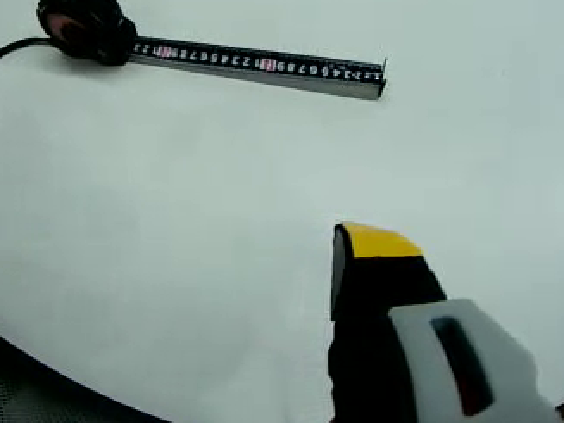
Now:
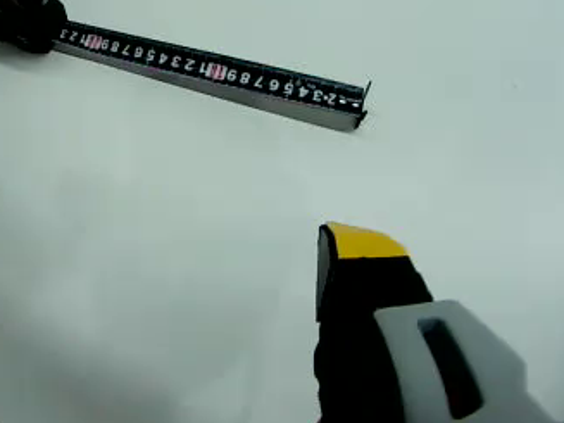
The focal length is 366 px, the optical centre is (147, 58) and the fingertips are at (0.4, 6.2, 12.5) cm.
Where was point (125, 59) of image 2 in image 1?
[192, 63]
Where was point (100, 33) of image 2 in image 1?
[170, 44]
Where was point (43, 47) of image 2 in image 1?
[120, 59]
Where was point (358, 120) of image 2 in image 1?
[380, 89]
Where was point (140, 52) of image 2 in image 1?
[205, 56]
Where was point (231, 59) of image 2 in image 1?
[279, 54]
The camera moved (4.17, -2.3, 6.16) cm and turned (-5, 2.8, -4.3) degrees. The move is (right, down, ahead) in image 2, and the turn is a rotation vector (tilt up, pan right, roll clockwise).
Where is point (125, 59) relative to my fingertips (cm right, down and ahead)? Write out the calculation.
Match in image 1: (192, 63)
Lens distortion: small
Corrected for the turn = (192, 63) rotated by (5, -2.8, 4.3) degrees = (175, 34)
Disparity in x = 175 - 125 = 50 px
Pixels from centre = 175 - 147 = 28 px
Depth = (focal length · move right - pixels from centre · move ahead) / disparity = (366 · 4.17 - 28 · 6.16) / 50 = (1526.22 - 172.48) / 50 = 1353.74 / 50 = 27.1 cm
Right of the camera = (x - centre x) · depth / focal length = (125 - 147) · 27.1 / 366 = -1.6 cm
Down from the camera = (y - centre y) · depth / focal length = (59 - 58) · 27.1 / 366 = 0.1 cm
From the fingertips = (right, down, depth) - fingertips = (-1.6, 0.1, 27.1) - (0.4, 6.2, 12.5) = (-2.0, -6.1, 14.6) cm
Is that point where the fingertips would close? no
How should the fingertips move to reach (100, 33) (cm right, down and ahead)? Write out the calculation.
Match in image 1: (170, 44)
Lens distortion: small
Corrected for the turn = (170, 44) rotated by (5, -2.8, 4.3) degrees = (154, 13)
Disparity in x = 154 - 100 = 54 px
Pixels from centre = 154 - 147 = 7 px
Depth = (focal length · move right - pixels from centre · move ahead) / disparity = (366 · 4.17 - 7 · 6.16) / 54 = (1526.22 - 43.12) / 54 = 1483.1 / 54 = 27.5 cm
Right of the camera = (x - centre x) · depth / focal length = (100 - 147) · 27.5 / 366 = -3.5 cm
Down from the camera = (y - centre y) · depth / focal length = (33 - 58) · 27.5 / 366 = -1.9 cm
From the fingertips = (right, down, depth) - fingertips = (-3.5, -1.9, 27.5) - (0.4, 6.2, 12.5) = (-3.9, -8.1, 15.0) cm
Is that point where the fingertips would close? no
